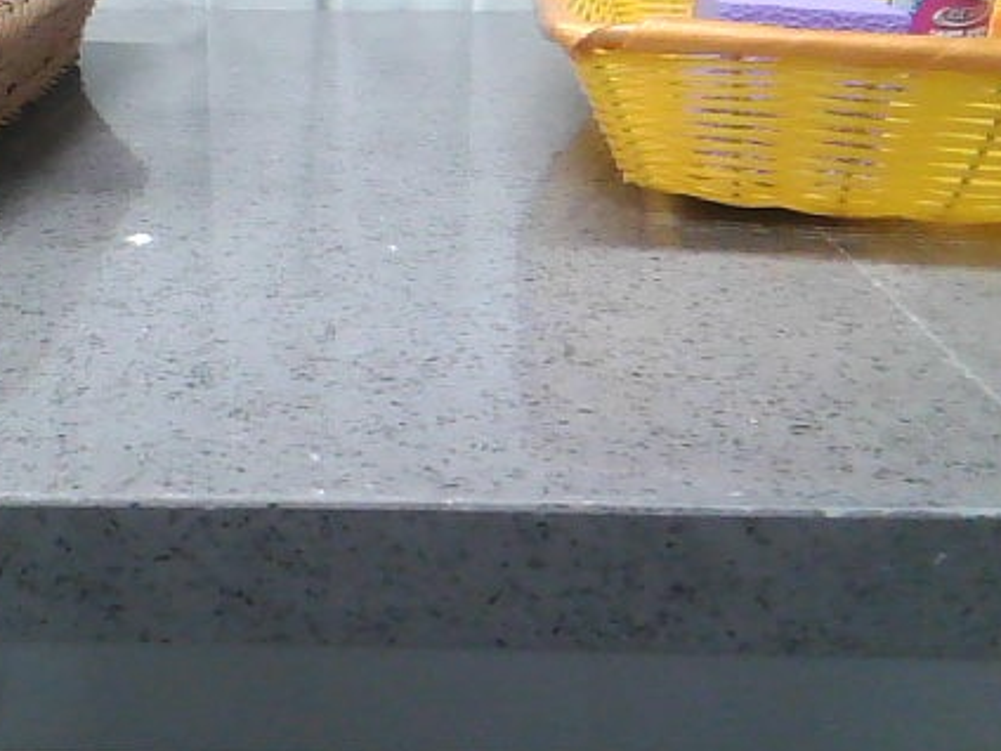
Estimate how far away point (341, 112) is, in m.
0.88
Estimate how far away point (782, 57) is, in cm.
34.1
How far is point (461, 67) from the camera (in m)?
0.87
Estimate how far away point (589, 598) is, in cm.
25.8
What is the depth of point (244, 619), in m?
0.26
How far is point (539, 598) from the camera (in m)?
0.26
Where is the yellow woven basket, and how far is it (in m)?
(799, 119), 0.359 m
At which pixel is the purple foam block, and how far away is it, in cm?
(733, 5), 38.7 cm
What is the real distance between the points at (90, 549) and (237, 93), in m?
0.64
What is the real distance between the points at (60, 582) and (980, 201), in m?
0.30
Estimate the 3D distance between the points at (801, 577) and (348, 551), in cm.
9.9
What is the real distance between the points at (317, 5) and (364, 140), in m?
0.10
